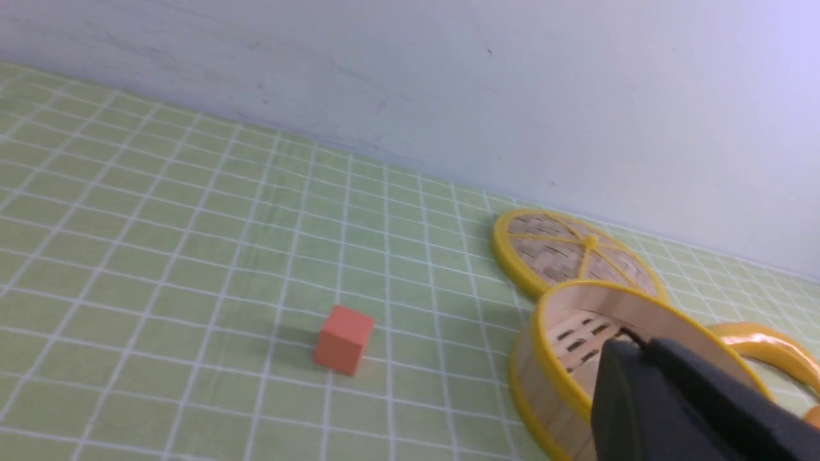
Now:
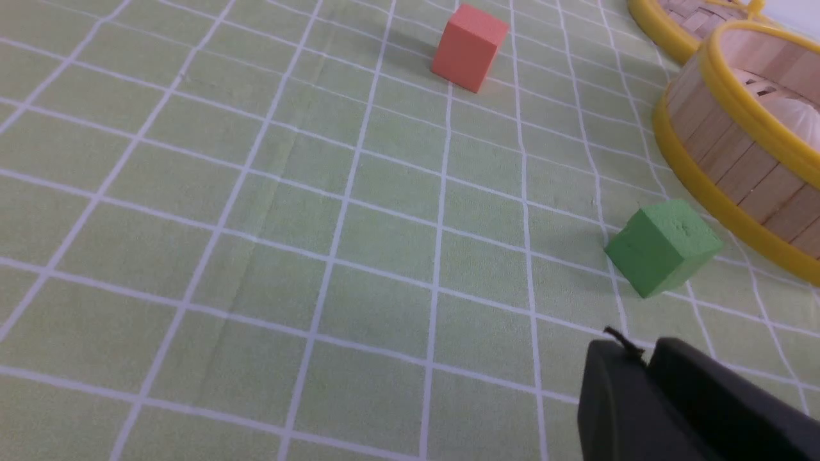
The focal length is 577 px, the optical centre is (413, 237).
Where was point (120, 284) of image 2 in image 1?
out of view
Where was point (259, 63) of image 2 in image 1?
[159, 392]
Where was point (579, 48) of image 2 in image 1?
[446, 304]
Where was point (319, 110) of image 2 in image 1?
[211, 433]
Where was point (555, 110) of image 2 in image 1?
[422, 380]
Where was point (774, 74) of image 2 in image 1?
[607, 310]
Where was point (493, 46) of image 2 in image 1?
[360, 345]
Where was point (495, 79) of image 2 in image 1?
[370, 357]
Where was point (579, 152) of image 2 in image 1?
[441, 424]
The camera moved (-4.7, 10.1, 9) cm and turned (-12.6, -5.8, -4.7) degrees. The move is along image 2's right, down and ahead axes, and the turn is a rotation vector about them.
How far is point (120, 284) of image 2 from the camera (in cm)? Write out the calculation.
Match in image 1: out of view, so can't triangulate
Estimated depth ≈ 21.3 cm
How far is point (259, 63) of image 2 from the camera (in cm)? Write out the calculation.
Match in image 1: (159, 392)
Lens distortion: small
Without the rotation = (159, 392) rotated by (12.6, 5.8, 4.7) degrees = (226, 241)
Parallax in y = 241 - 63 = 178 px
Pixels from centre = 241 - 237 = 4 px
Depth = (focal length × move down - pixels from centre × move ahead) / parallax = (577 × 10.1 - 4 × 9) / 178 = (5827.7 - 36) / 178 = 5791.7 / 178 = 32.5 cm
